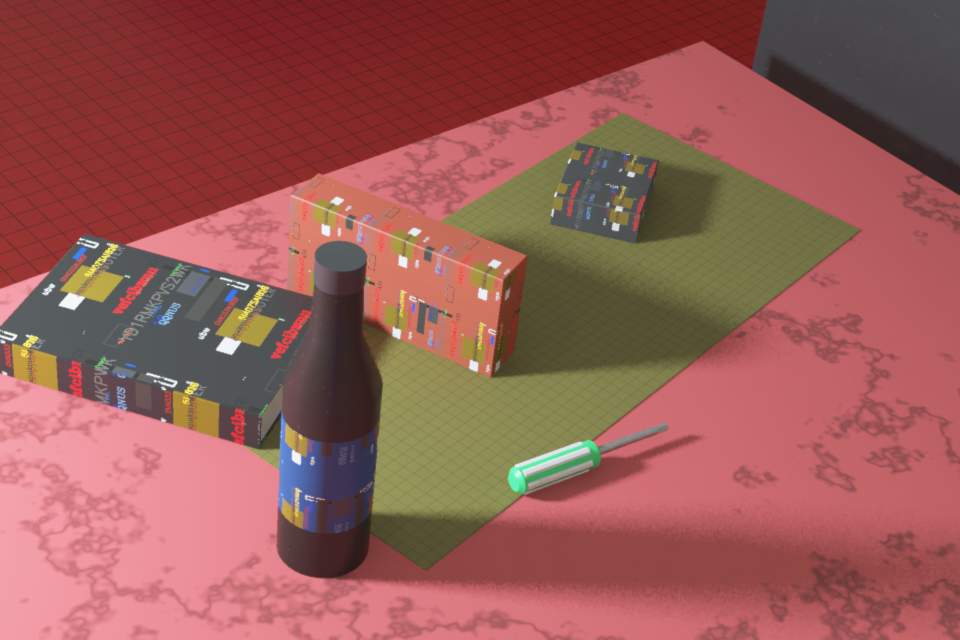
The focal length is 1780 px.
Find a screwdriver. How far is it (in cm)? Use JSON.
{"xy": [569, 461], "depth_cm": 121.1}
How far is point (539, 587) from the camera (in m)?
1.140
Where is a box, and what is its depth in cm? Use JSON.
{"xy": [414, 273], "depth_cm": 128.5}
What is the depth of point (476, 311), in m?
1.274
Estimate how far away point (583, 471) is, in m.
1.224
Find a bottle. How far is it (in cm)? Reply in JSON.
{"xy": [330, 425], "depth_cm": 104.9}
